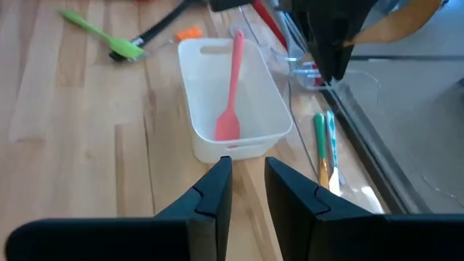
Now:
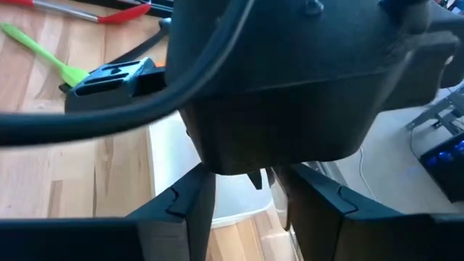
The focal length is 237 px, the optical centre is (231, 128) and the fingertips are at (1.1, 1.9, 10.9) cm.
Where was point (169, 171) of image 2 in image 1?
[203, 113]
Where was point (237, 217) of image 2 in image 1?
[263, 141]
